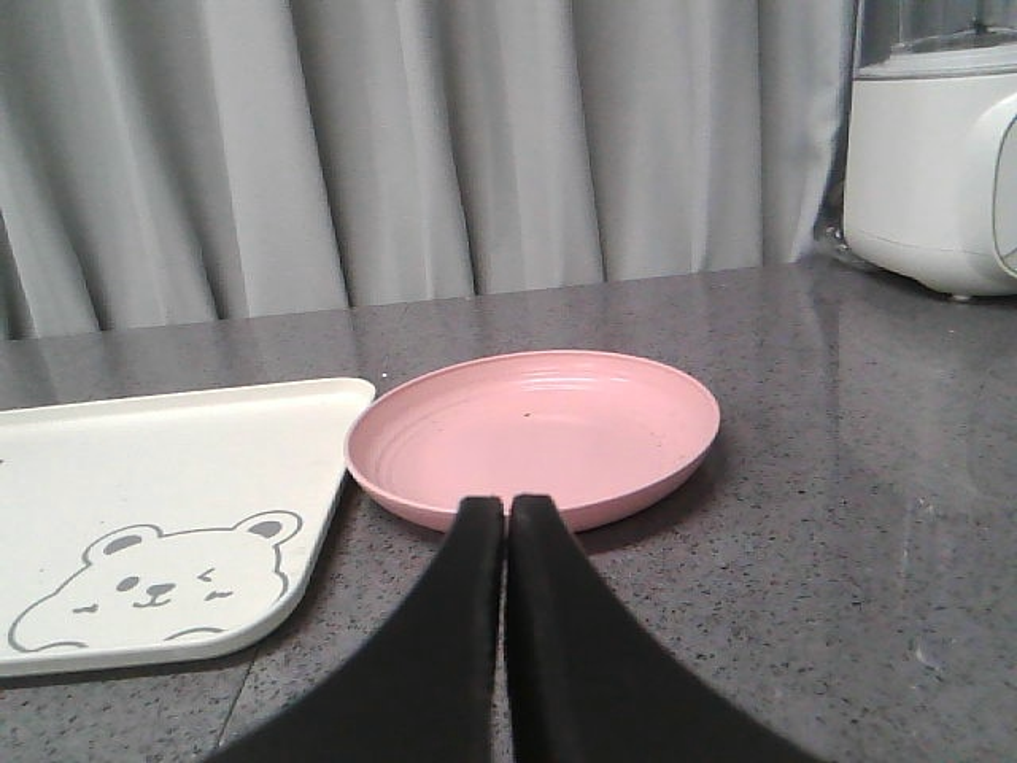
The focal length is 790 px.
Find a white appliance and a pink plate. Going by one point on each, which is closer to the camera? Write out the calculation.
White appliance: pixel (936, 143), depth ≈ 57.4 cm
Pink plate: pixel (533, 431), depth ≈ 46.2 cm
Compare the depths: 46.2 < 57.4
Closer to the camera: pink plate
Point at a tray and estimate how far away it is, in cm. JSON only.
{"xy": [161, 495], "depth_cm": 43.7}
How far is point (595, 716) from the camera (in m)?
0.065
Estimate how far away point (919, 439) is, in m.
0.417
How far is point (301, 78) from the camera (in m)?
0.710
